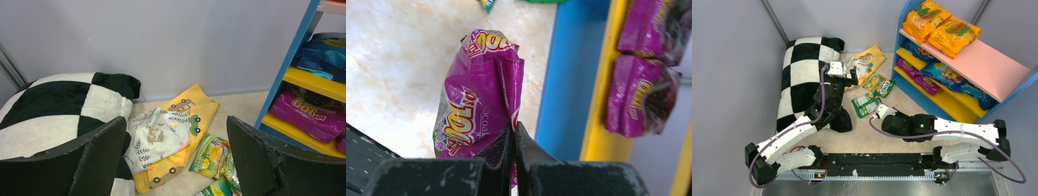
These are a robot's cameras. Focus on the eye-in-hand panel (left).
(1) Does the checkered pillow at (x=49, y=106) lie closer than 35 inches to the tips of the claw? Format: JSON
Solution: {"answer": true}
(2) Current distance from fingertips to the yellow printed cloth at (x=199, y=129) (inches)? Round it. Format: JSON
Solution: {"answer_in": 17}
